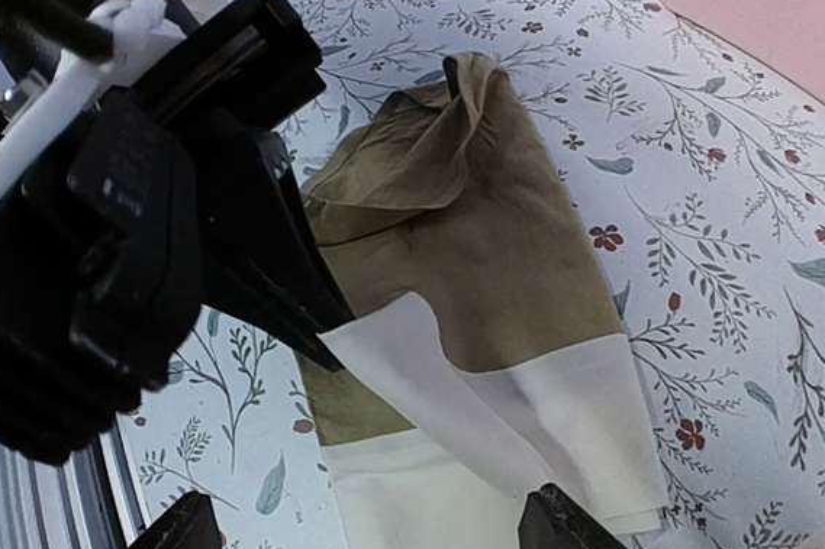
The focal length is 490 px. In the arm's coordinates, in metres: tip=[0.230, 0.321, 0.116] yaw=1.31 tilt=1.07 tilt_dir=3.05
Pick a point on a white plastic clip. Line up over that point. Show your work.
White plastic clip: pixel (60, 96)
Where the gripper would land: (450, 535)
Gap right in the image ≈ -0.013 m
Gap up in the image ≈ 0.037 m
Image right, in the arm's axes = (cos(yaw), sin(yaw)) = (cos(1.31), sin(1.31)) = (0.258, 0.966)
Image up, in the arm's axes = (-sin(yaw), cos(yaw)) = (-0.966, 0.258)
Move = gap right × image right + gap up × image up = -0.013 × (0.258, 0.966) + 0.037 × (-0.966, 0.258) = (-0.039, -0.003) m
New position = tip + move = (0.230, 0.321) + (-0.039, -0.003) = (0.191, 0.318) m
Length of the move = √((-0.039)² + (-0.003)²) = 0.039 m
Lined up already (within 0.02 m)? 0.039 ≥ 0.02, so no
